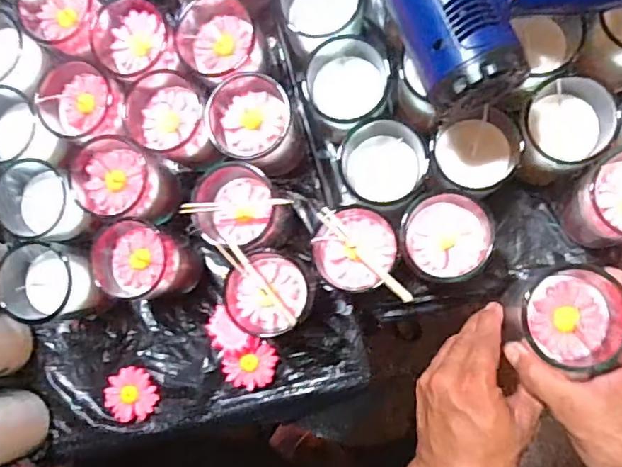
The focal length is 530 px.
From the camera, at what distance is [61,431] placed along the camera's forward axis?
1.774ft

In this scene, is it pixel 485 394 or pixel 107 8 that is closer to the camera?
pixel 485 394

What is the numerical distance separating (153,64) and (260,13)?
0.421 ft

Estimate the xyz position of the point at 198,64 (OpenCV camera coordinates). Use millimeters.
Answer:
(-100, -149, 489)

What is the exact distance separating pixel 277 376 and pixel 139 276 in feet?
0.531

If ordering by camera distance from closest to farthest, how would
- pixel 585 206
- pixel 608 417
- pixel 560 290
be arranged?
pixel 608 417 < pixel 560 290 < pixel 585 206

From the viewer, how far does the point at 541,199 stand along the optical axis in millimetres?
502

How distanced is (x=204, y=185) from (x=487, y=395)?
0.286m

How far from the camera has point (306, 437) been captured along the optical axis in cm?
113.6

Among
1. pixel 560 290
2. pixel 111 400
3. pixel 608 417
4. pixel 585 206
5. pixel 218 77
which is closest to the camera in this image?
pixel 608 417

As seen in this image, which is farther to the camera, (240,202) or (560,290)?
(240,202)

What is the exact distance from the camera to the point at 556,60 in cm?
45.4

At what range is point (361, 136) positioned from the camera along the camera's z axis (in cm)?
44.9

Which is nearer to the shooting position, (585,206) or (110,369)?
(585,206)

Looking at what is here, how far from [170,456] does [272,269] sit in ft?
4.273

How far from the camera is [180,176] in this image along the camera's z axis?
0.554 meters

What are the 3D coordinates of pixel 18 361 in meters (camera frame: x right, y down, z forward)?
(-0.293, 0.128, 0.533)

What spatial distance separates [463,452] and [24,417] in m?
0.407

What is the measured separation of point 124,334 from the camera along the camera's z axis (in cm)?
54.3

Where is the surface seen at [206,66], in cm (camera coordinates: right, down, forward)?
(-9.3, -14.8, 48.7)

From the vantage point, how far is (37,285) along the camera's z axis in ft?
1.631

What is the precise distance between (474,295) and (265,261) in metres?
0.202

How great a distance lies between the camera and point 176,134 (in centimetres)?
48.2
